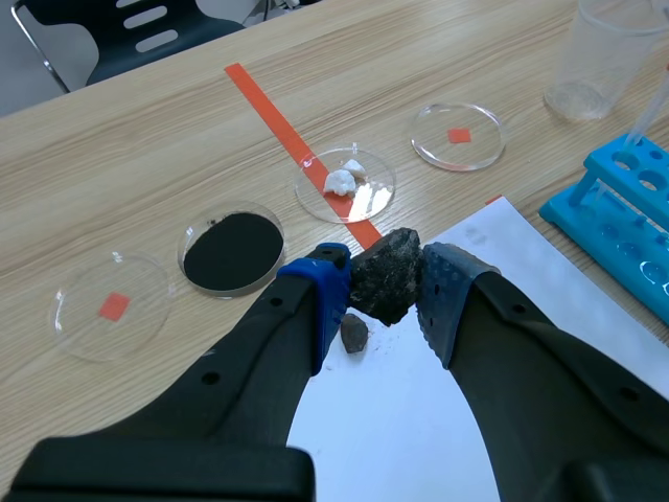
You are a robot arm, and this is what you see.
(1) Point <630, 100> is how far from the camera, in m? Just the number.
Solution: 0.417
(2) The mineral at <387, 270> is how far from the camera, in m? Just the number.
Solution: 0.137
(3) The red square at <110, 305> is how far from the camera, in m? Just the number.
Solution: 0.313
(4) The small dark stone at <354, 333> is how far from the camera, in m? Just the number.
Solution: 0.278
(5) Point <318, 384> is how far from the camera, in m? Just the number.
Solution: 0.277
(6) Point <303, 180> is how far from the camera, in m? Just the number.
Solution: 0.373
